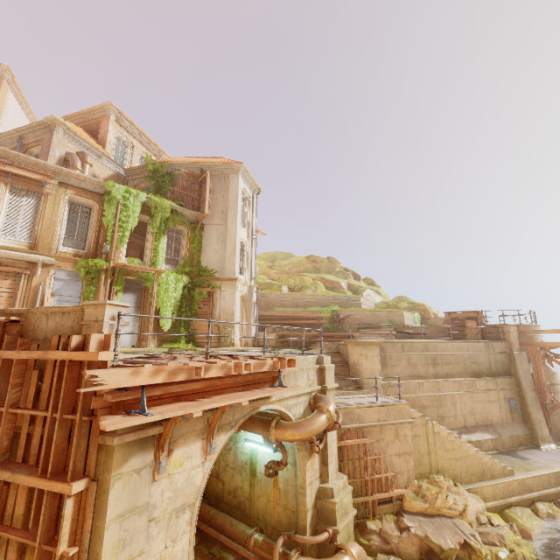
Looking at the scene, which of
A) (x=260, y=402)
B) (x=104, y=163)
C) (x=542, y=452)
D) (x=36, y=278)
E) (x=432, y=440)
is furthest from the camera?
(x=104, y=163)

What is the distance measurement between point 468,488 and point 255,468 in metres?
8.91

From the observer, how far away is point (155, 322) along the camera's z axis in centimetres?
1667

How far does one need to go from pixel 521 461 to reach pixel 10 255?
26277 mm

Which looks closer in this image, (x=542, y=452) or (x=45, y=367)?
(x=45, y=367)

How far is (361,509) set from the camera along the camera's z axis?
10.1 meters

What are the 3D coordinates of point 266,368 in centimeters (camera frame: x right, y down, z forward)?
(-32, 210, 662)

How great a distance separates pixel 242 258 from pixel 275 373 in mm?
14832

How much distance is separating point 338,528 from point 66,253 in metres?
16.7

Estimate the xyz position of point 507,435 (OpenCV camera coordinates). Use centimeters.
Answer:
(1268, 868, 1564)

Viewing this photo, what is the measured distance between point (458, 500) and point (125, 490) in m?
12.4

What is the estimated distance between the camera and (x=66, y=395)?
4559 mm

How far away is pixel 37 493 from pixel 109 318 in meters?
2.75

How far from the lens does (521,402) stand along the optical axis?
16.8 meters

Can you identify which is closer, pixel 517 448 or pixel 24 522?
pixel 24 522

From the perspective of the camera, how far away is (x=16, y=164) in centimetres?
1334

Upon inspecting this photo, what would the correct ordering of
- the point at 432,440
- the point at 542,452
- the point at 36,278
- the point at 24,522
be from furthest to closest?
the point at 542,452 → the point at 36,278 → the point at 432,440 → the point at 24,522

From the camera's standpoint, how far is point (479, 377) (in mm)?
16500

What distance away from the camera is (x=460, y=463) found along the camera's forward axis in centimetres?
1180

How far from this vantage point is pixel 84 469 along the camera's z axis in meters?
4.34

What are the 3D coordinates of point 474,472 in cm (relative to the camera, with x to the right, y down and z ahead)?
(828, 820, 1191)

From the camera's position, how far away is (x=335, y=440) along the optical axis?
977 cm

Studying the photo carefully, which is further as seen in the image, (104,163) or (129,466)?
(104,163)
